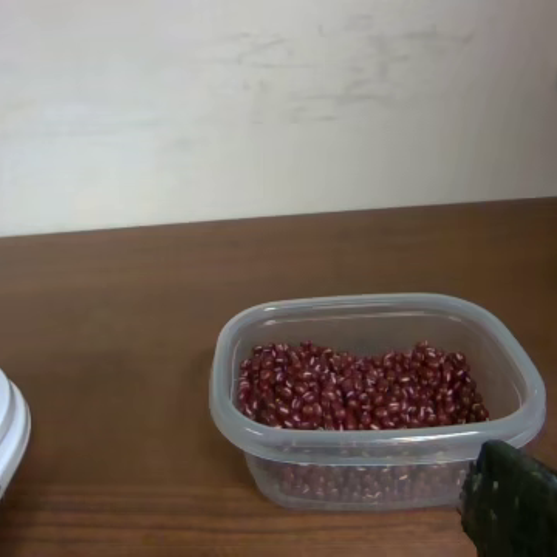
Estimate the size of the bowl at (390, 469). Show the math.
Physical size ~ 15.4 cm
Edges: (211, 402), (545, 402)
Size in the image = 545 - 211 = 334 px
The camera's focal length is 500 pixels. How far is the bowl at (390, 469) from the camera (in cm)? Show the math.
Depth = focal length * physical size / size in the image = 500 * 15.4 / 334 = 23.1 cm
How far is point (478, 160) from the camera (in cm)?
58.2
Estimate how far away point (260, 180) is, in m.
0.602
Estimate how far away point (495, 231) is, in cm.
53.4
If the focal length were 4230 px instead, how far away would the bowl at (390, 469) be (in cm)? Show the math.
Depth = focal length * physical size / size in the image = 4230 * 15.4 / 334 = 195.0 cm
